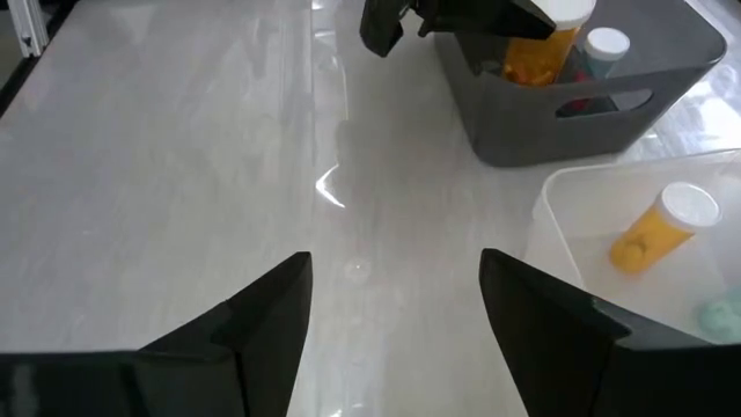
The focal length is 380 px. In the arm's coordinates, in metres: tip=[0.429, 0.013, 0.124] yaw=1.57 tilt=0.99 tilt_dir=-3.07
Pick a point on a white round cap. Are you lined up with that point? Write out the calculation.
White round cap: at (688, 206)
Going straight down, the gripper lands at: (410, 370)
Error right in the picture ~ 0.139 m
Error up in the picture ~ 0.058 m
Picture right, in the arm's axes = (cos(yaw), sin(yaw)) = (cos(1.57), sin(1.57)) = (0.001, 1.000)
Picture up, in the arm's axes = (-sin(yaw), cos(yaw)) = (-1.000, 0.001)
Move = error right * picture right + error up * picture up = 0.139 * (0.001, 1.000) + 0.058 * (-1.000, 0.001) = (-0.058, 0.139) m
New position = tip + move = (0.429, 0.013) + (-0.058, 0.139) = (0.371, 0.152) m
Length of the move = sqrt((-0.058)**2 + 0.139**2) = 0.151 m
Lined up (within 0.02 m)? 0.151 >= 0.02, so no
